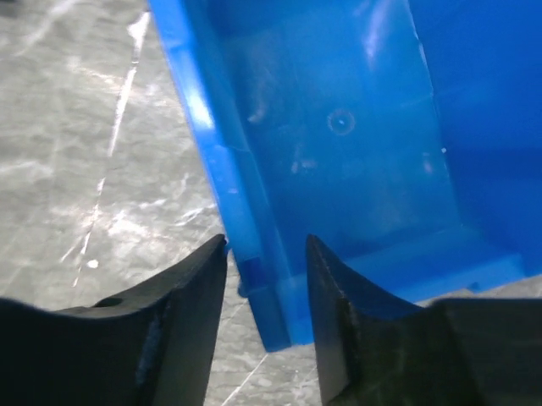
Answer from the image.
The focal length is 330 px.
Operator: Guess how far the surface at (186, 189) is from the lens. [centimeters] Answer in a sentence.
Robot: The camera is 22.8 cm from the surface at (186, 189).
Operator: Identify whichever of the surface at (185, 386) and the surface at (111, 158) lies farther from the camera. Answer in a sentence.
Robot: My answer is the surface at (111, 158).
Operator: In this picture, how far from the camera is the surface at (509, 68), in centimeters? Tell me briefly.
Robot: Looks like 15.8 cm.
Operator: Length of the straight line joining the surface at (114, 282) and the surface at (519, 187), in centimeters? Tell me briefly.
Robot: 25.9 cm or so.
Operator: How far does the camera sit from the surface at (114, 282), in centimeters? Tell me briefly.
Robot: Roughly 23.5 cm.
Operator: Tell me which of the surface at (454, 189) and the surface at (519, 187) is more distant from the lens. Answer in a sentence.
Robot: My answer is the surface at (454, 189).
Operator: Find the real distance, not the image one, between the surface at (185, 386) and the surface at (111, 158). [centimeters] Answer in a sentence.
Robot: It comes to 18.2 cm.
